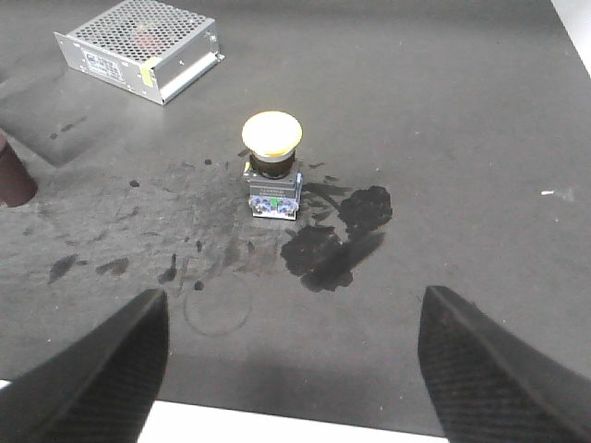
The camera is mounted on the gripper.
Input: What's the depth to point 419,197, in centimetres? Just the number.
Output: 35.6
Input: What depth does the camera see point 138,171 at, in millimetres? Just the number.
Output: 377
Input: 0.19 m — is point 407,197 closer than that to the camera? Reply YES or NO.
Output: NO.
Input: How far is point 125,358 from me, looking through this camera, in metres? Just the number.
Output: 0.090
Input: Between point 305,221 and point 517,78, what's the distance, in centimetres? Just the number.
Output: 27.3
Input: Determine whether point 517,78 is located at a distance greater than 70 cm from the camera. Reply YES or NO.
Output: NO.
